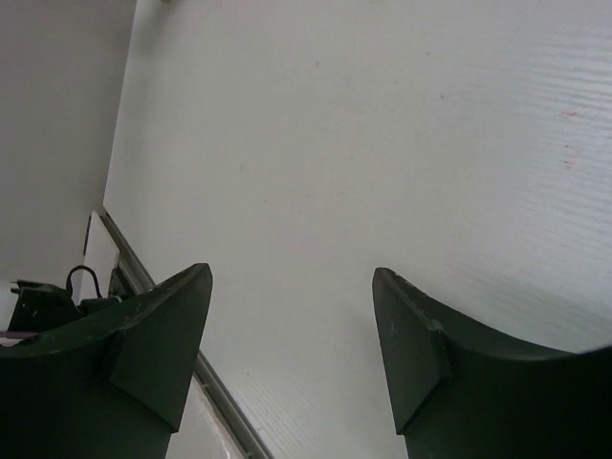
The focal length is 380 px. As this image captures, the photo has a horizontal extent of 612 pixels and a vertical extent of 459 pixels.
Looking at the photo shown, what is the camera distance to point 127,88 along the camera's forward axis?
0.66m

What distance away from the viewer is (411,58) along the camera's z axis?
226 mm

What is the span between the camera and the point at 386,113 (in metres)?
0.24

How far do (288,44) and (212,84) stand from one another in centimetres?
13.4

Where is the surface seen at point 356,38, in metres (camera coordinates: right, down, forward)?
(0.035, -0.138, 0.260)

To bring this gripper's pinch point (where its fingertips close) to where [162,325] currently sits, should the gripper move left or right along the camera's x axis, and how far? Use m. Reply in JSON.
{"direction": "left", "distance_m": 0.032}

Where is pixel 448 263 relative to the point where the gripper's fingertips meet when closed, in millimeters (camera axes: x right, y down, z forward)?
(83, -1, 54)

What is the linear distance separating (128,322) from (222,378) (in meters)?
0.32

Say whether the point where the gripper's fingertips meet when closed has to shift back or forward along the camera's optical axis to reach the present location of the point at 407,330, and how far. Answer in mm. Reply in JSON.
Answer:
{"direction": "back", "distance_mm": 51}

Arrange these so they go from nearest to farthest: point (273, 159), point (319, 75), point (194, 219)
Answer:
point (319, 75) < point (273, 159) < point (194, 219)

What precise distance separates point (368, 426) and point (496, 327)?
109 millimetres

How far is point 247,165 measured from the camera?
14.01 inches

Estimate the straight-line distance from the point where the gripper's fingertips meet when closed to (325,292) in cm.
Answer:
12.6

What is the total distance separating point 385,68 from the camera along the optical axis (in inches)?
9.44

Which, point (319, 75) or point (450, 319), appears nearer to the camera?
point (450, 319)

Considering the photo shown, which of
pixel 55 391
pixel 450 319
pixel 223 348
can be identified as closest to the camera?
pixel 55 391

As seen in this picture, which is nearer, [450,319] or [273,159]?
[450,319]

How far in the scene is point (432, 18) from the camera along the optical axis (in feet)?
0.71

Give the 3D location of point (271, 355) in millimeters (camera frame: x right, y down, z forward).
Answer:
(-30, 101, 316)

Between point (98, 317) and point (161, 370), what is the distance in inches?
0.84

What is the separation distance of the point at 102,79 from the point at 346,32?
1.919ft

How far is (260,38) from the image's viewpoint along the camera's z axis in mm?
350

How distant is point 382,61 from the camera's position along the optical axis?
0.24 m

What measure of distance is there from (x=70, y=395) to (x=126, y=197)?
0.64m

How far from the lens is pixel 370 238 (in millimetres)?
243

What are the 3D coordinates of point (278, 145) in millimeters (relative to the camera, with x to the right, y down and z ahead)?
(-24, -76, 320)

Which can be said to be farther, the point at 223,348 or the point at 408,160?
the point at 223,348
